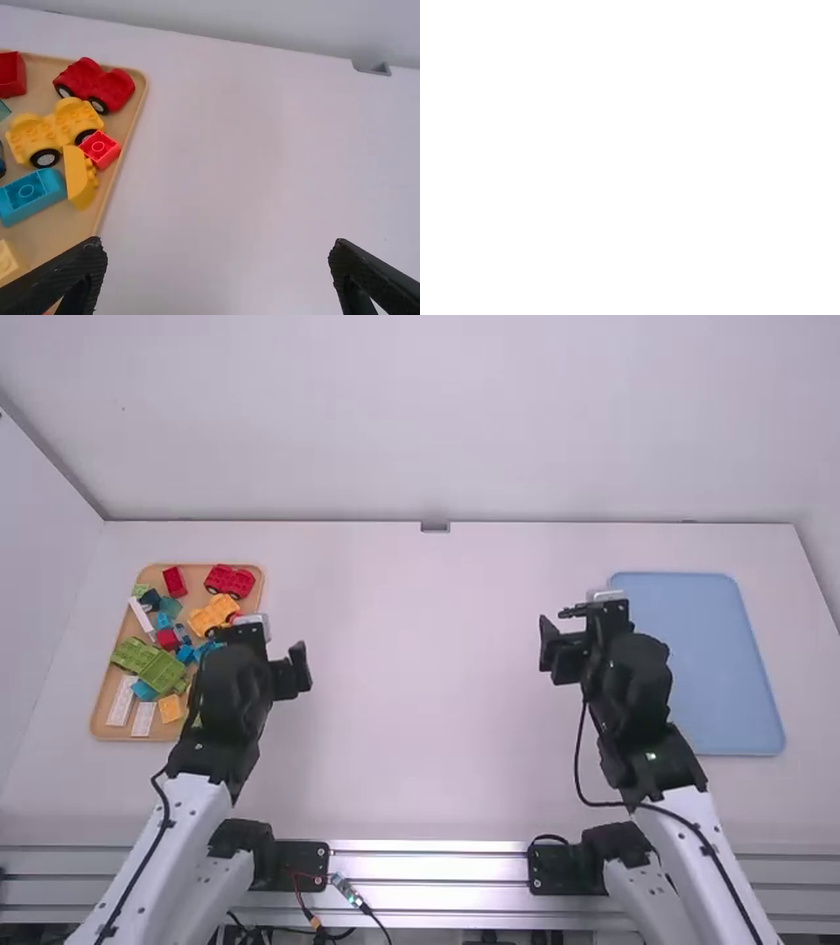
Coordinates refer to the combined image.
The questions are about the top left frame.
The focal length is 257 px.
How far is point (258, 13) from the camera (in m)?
0.429
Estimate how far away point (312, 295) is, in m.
0.248
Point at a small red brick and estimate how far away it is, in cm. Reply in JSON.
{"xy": [99, 150], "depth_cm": 28.9}
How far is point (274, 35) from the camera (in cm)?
45.7
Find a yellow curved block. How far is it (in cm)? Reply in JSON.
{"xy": [79, 175], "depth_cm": 25.2}
